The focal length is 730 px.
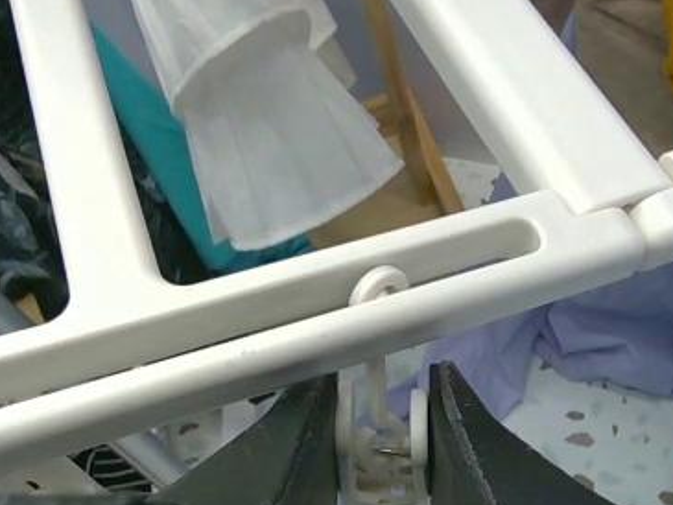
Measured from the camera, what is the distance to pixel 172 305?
112 mm

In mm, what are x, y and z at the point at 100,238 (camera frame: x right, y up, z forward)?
(-38, 2, 120)

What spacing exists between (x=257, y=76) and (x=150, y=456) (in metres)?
0.23

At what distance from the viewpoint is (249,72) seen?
1.170 ft

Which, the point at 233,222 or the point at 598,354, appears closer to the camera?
the point at 233,222

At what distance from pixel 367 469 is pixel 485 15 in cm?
9.8

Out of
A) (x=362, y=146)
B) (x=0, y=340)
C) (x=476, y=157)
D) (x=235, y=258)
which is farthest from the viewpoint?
(x=476, y=157)

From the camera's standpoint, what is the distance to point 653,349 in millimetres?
539

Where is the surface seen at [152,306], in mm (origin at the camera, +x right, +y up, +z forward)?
(-28, -8, 112)

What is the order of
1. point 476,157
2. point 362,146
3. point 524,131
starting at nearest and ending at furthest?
point 524,131
point 362,146
point 476,157

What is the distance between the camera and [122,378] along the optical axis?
4.29 inches

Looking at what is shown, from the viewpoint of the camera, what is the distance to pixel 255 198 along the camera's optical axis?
38.3 cm

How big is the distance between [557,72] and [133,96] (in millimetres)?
315

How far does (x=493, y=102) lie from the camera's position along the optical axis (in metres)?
0.14

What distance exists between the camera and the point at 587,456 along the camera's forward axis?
0.53 metres

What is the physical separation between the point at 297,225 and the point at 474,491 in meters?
0.31

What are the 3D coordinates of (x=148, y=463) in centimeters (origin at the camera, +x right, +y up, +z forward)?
(-11.2, -12.7, 43.6)

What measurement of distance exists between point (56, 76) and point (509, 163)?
88 mm

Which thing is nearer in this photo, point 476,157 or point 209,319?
point 209,319

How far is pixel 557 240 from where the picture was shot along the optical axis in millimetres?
122

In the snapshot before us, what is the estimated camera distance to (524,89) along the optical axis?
14.3 cm

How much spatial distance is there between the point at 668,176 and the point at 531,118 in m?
0.03

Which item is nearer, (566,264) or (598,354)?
(566,264)
